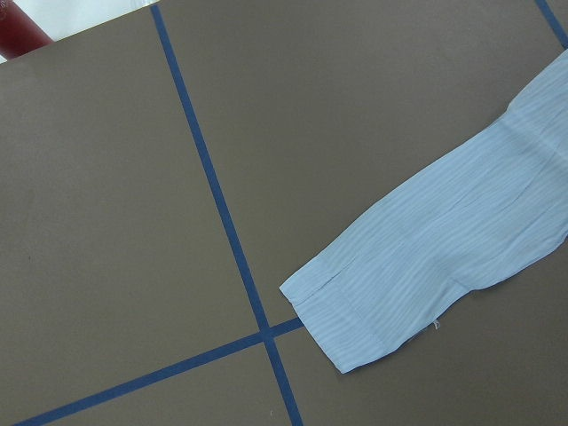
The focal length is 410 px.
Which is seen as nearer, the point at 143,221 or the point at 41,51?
the point at 143,221

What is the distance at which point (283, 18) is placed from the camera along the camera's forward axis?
1.524 feet

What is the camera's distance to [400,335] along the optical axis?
381 mm

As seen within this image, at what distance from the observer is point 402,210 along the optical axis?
1.337ft

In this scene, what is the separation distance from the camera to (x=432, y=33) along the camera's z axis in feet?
1.464

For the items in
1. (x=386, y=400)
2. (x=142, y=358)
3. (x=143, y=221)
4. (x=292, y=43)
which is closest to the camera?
(x=386, y=400)

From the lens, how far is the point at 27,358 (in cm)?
40.8

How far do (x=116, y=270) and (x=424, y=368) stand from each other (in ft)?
1.028

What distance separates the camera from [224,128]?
443 millimetres

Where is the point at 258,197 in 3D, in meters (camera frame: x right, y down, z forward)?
(-0.026, -0.019, 0.424)

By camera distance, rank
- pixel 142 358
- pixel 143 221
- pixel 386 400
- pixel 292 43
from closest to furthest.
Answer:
pixel 386 400
pixel 142 358
pixel 143 221
pixel 292 43

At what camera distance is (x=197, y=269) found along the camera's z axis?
41.3 cm

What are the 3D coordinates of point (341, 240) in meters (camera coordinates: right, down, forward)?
(0.056, 0.025, 0.407)

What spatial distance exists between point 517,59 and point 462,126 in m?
0.096

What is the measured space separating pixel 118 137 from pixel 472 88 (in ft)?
1.249

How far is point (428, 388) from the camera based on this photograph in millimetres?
374

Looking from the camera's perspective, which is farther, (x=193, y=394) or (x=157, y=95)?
(x=157, y=95)

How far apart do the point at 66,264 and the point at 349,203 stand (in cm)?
29.7

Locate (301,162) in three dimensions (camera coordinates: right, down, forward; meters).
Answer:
(0.017, -0.055, 0.428)

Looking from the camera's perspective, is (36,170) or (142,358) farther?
(36,170)

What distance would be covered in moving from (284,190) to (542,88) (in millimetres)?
285

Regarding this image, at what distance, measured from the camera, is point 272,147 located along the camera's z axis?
1.423ft

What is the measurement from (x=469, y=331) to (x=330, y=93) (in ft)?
0.896
